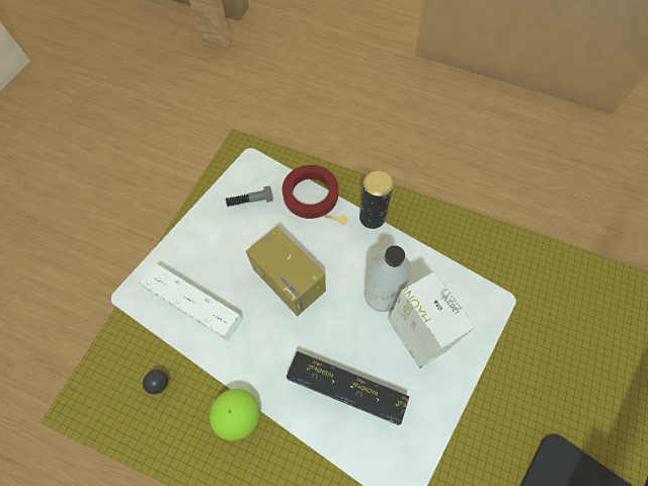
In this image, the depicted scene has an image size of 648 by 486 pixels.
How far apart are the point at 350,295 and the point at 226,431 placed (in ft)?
1.02

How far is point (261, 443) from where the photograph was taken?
706 millimetres

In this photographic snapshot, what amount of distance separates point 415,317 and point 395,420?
17.7cm

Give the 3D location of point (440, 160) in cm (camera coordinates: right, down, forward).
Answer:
(47.6, -33.4, 174.0)

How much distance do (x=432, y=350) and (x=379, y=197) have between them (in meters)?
0.28

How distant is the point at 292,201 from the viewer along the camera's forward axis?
87.1cm

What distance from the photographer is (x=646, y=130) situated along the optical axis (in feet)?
5.89

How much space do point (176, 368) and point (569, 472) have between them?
66.4 centimetres

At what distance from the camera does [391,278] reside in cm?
66.8

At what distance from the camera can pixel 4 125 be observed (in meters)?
1.84

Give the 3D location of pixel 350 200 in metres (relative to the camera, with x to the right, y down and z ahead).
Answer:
(0.057, -0.087, 0.900)

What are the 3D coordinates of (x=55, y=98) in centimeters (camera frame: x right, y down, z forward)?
(-114.9, -61.8, 190.2)

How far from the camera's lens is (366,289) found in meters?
0.77

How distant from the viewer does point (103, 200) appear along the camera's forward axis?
5.508ft

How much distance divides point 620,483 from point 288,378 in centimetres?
54.7

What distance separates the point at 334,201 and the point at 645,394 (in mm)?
649

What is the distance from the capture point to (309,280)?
0.73 meters

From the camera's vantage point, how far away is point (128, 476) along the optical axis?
1.28 m
